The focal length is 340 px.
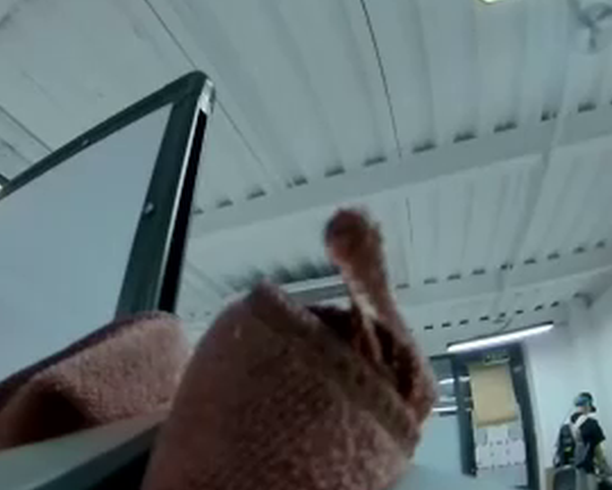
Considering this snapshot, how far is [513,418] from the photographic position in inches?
155.24

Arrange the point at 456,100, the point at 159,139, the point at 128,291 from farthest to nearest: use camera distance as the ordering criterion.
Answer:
the point at 456,100, the point at 159,139, the point at 128,291

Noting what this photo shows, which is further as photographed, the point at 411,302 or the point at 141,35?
the point at 411,302

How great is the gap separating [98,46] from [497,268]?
3427 millimetres

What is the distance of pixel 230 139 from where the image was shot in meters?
1.685

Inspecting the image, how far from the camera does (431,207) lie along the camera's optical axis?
2301 millimetres

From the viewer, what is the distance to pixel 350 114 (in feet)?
5.354

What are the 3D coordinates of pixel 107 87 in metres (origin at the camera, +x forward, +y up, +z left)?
(1.312, 0.745, 0.878)

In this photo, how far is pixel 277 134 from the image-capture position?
1.695m

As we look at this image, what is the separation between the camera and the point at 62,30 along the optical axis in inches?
40.55

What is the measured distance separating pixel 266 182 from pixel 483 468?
14.119 feet

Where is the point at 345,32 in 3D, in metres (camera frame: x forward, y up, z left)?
(1.268, 0.833, -0.191)

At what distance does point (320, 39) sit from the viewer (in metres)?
1.284

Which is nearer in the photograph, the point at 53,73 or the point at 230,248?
the point at 53,73

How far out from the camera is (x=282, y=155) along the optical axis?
71.69 inches

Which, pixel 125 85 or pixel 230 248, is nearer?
pixel 125 85

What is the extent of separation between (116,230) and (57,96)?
174.0 cm

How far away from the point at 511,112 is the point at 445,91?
411mm

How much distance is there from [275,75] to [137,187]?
1443mm

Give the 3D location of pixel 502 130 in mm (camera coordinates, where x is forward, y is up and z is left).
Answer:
(1753, 589, -1060)

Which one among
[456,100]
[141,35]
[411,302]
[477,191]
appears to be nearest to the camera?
[141,35]

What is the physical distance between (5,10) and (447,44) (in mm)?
1813

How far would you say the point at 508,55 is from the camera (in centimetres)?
137.8
